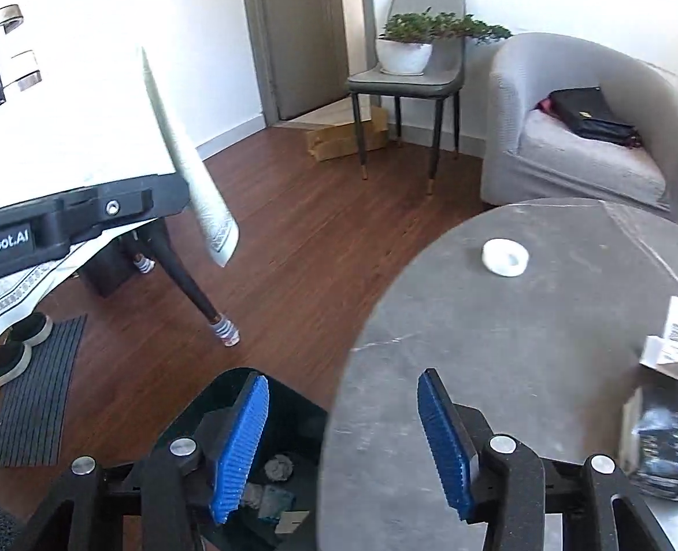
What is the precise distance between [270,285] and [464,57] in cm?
117.0

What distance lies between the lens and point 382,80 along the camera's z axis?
1.16 metres

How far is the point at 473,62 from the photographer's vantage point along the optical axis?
125.3cm

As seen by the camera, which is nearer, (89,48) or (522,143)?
(89,48)

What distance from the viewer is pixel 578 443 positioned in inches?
5.21

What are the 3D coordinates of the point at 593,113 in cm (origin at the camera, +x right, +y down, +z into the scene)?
(84.3, -54.9, 86.5)

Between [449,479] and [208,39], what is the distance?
7.291ft

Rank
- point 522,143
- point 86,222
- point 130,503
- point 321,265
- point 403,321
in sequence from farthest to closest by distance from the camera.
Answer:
point 321,265 > point 522,143 > point 403,321 > point 86,222 > point 130,503

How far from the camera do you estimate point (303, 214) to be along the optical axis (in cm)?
130.3

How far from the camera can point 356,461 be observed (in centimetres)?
14.7

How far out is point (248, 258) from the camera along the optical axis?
1140 millimetres

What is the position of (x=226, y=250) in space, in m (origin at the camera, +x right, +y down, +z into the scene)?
(-0.205, -0.047, 0.623)

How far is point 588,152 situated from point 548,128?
0.549 feet

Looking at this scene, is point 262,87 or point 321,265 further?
point 262,87

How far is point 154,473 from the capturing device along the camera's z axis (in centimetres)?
6.5

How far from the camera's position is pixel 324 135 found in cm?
172.9

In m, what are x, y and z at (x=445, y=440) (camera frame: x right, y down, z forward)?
(0.027, 0.041, 0.079)

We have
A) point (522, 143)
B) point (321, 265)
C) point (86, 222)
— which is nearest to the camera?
point (86, 222)

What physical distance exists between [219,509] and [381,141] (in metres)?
1.78

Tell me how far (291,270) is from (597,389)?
96.3 cm

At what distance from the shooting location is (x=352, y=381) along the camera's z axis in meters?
0.18

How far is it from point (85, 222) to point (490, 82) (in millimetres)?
998

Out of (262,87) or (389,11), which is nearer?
(389,11)
